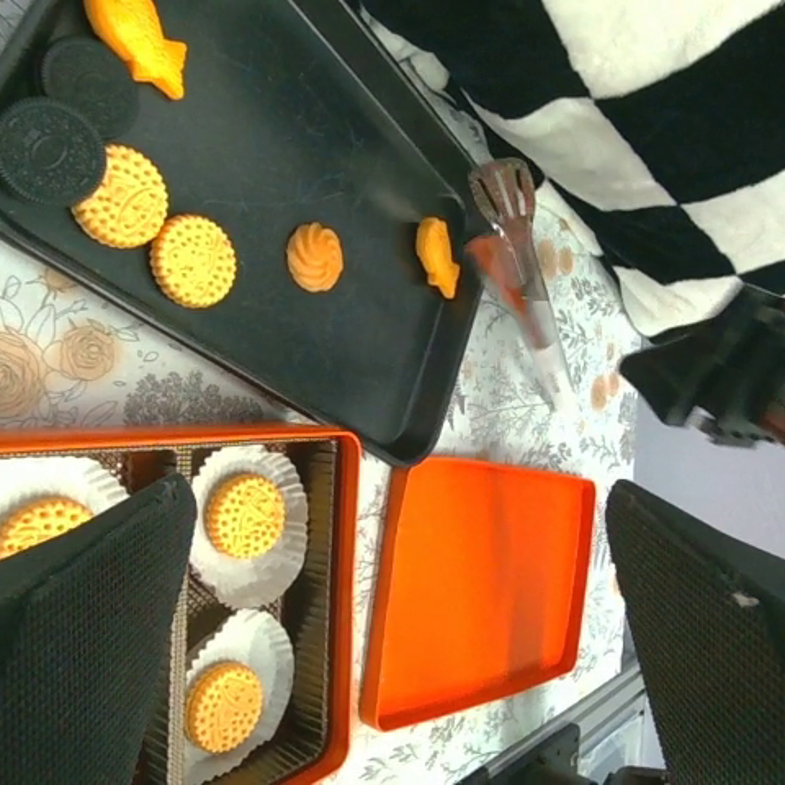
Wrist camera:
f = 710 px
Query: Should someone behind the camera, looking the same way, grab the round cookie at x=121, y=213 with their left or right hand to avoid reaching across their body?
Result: left
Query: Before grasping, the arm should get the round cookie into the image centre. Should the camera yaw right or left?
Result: left
